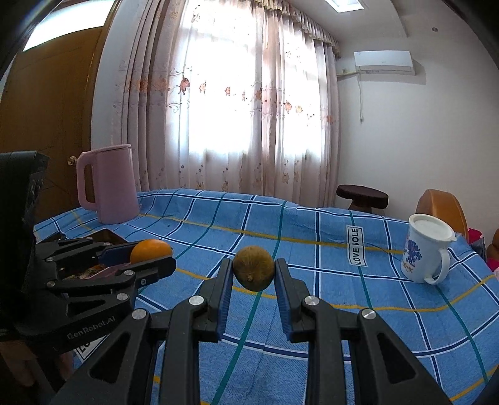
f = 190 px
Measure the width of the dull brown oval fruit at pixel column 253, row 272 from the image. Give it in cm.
approx. 2.5 centimeters

